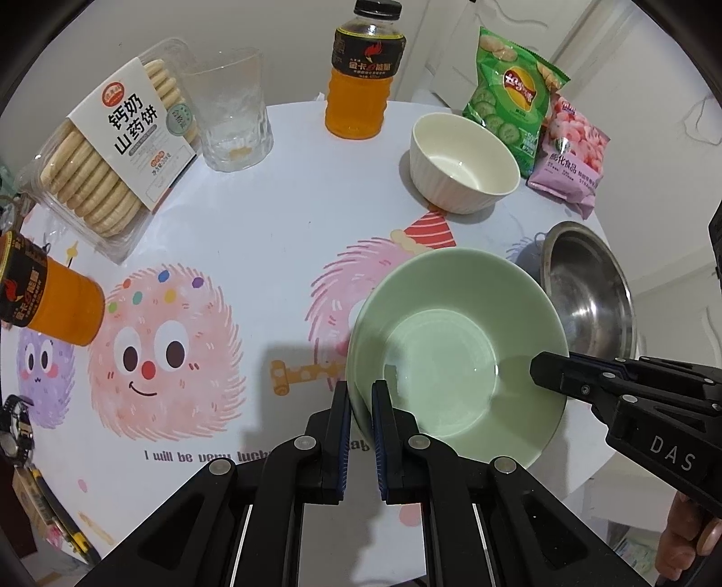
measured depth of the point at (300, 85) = 63.0 cm
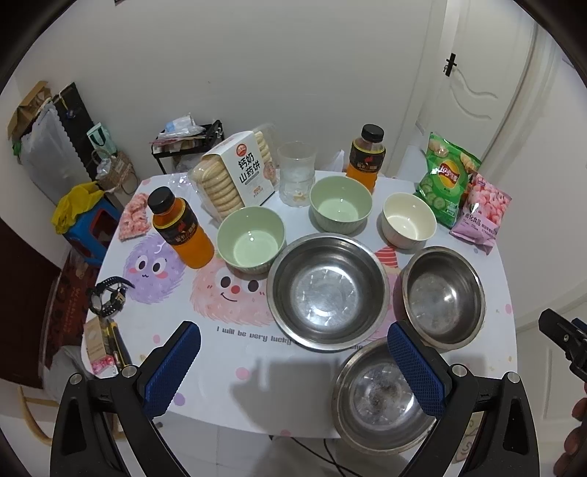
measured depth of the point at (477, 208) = 36.4 cm
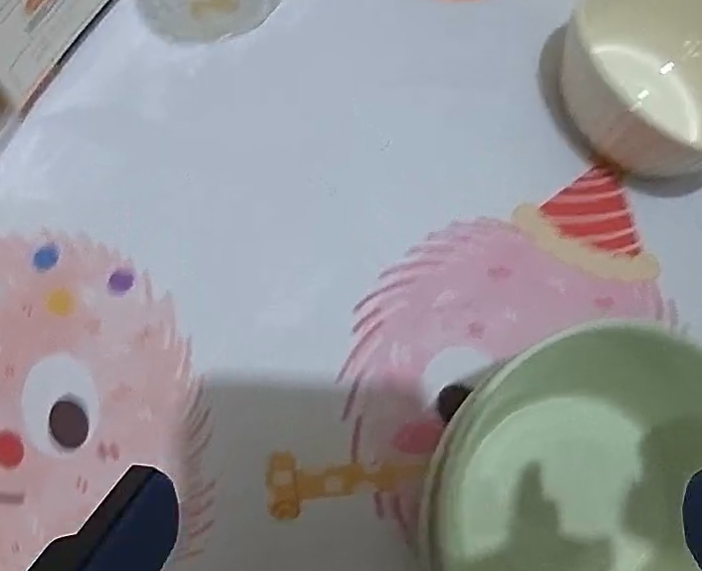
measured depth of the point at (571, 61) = 24.7 cm
